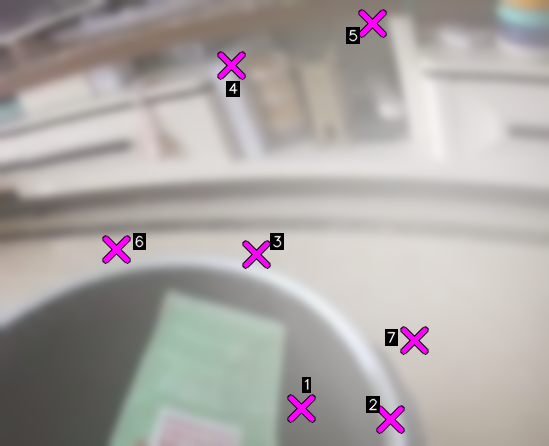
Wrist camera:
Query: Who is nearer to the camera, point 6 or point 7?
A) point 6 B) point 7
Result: B)
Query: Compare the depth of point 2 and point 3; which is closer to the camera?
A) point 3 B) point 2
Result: B)
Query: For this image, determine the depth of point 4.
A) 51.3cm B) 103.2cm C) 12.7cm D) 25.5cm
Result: B)
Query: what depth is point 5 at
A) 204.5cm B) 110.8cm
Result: B)
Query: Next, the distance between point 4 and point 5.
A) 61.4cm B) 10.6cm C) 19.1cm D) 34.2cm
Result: D)
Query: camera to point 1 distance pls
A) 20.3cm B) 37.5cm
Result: A)
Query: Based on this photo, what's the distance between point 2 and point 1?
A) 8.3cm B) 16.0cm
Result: A)
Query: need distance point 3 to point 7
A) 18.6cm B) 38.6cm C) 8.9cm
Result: B)
